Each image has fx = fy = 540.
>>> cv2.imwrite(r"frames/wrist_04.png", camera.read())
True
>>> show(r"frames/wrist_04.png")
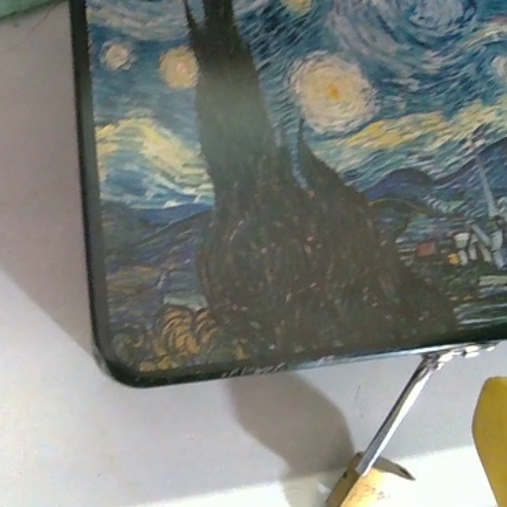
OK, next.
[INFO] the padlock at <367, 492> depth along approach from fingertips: 7.3 cm.
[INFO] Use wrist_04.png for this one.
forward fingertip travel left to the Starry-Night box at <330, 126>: 11.1 cm.
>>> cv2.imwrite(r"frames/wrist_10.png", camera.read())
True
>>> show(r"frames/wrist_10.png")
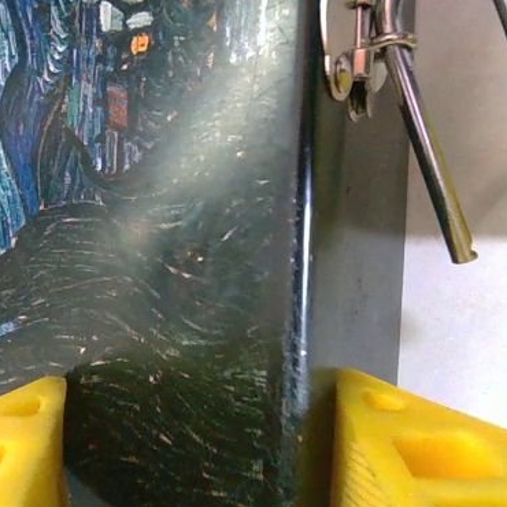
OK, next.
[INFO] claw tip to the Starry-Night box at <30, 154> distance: 5.3 cm.
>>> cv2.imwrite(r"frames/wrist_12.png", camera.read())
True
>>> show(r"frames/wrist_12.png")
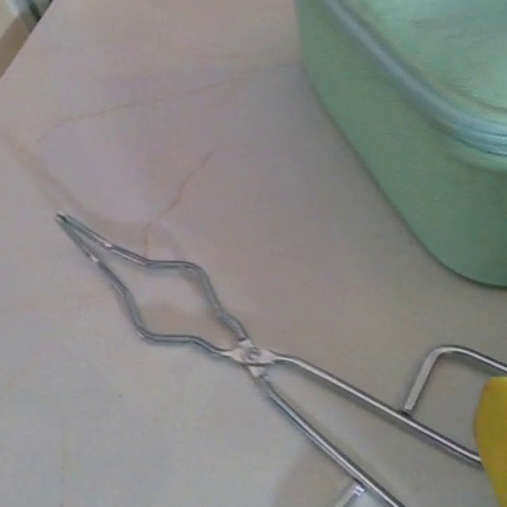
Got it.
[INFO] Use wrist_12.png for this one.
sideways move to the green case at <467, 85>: Right 9.0 cm.
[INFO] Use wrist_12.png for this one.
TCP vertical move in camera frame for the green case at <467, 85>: Up.
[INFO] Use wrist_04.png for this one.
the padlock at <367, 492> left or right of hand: Right.
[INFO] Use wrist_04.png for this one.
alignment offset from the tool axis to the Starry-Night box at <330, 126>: Right 4.4 cm, up 1.4 cm.
